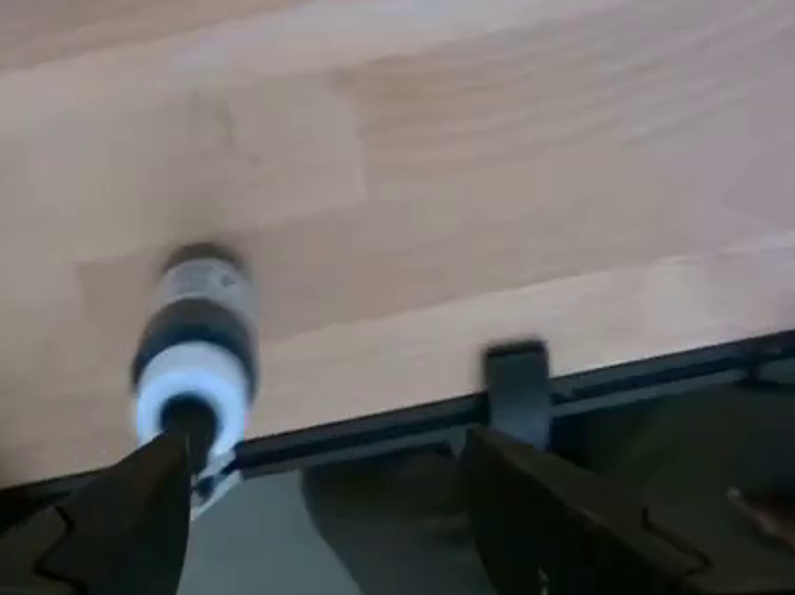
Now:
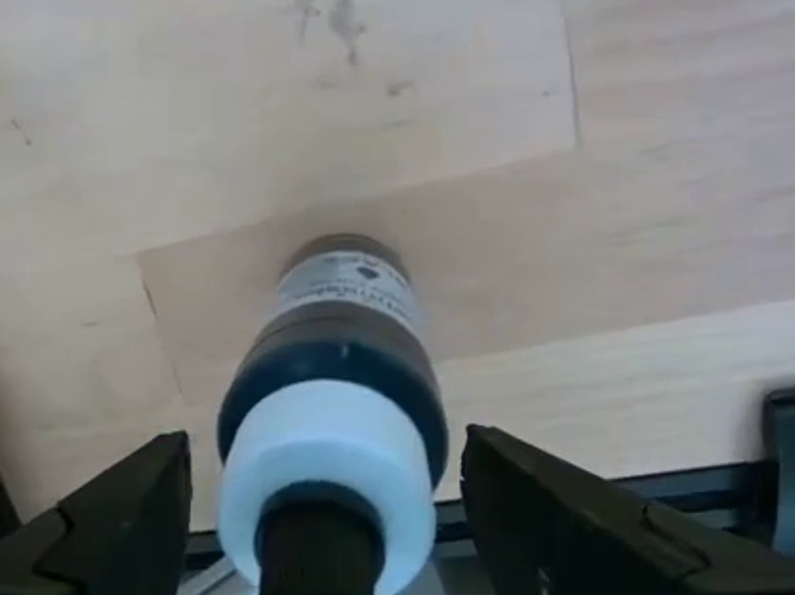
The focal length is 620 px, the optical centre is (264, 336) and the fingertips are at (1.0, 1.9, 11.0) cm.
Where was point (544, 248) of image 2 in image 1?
[347, 261]
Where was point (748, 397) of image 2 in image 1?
[474, 353]
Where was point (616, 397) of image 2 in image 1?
[395, 357]
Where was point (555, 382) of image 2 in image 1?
[353, 348]
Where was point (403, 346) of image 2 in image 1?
[249, 334]
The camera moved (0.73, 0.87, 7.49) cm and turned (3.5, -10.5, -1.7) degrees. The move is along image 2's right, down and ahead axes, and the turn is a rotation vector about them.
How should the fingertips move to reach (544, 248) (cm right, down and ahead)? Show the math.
Same point in image 1: (347, 261)
Lens distortion: small
With the camera's turn undone = (347, 261) rotated by (-3.5, 10.5, 1.7) degrees = (468, 301)
Disparity in x = 468 - 544 = -76 px
Pixels from centre = 468 - 264 = 204 px
Depth = (focal length × move right - pixels from centre × move ahead) / disparity = (620 × 0.73 - 204 × 7.49) / (-76) = (452.6 - 1527.96) / (-76) = -1075.36 / (-76) = 14.1 cm
Right of the camera = (x - centre x) × depth / focal length = (544 - 264) × 14.1 / 620 = 6.4 cm
Down from the camera = (y - centre y) × depth / focal length = (248 - 336) × 14.1 / 620 = -2.0 cm
Offset = (right, down, depth) - fingertips = (6.4, -2.0, 14.1) - (1.0, 1.9, 11.0) = (5.4, -3.9, 3.1) cm
Between the fingers? no
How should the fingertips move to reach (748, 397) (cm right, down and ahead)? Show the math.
Same point in image 1: (474, 353)
Lens distortion: small
With the camera's turn undone = (474, 353) rotated by (-3.5, 10.5, 1.7) degrees = (611, 403)
Disparity in x = 611 - 748 = -137 px
Pixels from centre = 611 - 264 = 347 px
Depth = (focal length × move right - pixels from centre × move ahead) / disparity = (620 × 0.73 - 347 × 7.49) / (-137) = (452.6 - 2599.03) / (-137) = -2146.43 / (-137) = 15.7 cm
Right of the camera ≈ 12.4 cm
Down from the camera ≈ 1.6 cm
Offset = (right, down, depth) - fingertips = (12.4, 1.6, 15.7) - (1.0, 1.9, 11.0) = (11.4, -0.3, 4.7) cm
Between the fingers? no
